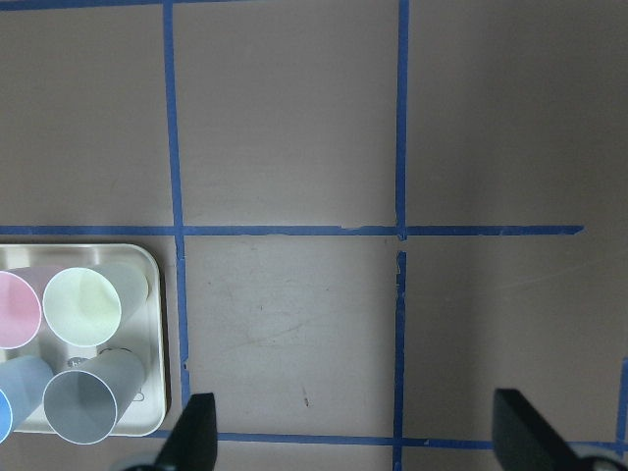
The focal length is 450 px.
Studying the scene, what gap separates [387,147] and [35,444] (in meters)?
0.54

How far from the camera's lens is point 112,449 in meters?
0.54

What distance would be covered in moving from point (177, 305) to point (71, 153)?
0.20m

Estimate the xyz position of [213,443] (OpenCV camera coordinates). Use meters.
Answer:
(-0.032, 0.064, 0.142)

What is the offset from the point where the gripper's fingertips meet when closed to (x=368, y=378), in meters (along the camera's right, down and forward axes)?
(0.045, 0.099, 0.345)

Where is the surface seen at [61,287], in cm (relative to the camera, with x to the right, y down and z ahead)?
(-24.5, 4.8, 43.6)

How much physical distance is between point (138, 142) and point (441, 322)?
14.86 inches

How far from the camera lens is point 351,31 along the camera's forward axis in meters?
0.46

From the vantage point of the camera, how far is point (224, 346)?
1.678ft

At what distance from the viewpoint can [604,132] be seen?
0.45 m

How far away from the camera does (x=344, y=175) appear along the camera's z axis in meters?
0.48

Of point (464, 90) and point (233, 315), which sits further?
point (233, 315)

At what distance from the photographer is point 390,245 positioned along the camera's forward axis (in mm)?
484

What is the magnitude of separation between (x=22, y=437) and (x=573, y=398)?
0.64m

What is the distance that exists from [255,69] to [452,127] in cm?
21.0

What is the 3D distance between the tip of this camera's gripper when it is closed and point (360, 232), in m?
0.33

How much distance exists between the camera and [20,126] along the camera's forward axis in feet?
1.62

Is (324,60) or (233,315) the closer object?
(324,60)

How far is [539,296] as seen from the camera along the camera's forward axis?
18.90 inches

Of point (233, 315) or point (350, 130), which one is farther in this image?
point (233, 315)

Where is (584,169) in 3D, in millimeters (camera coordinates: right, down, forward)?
(271, -69, 460)

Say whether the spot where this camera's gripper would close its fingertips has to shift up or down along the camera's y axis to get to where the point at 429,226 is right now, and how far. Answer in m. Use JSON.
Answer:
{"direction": "up", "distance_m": 0.069}

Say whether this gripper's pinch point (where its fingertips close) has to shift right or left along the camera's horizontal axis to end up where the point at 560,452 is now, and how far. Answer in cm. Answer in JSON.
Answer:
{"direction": "right", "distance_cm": 4.7}

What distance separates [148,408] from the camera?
1.716 feet

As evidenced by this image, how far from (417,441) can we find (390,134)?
1.113ft
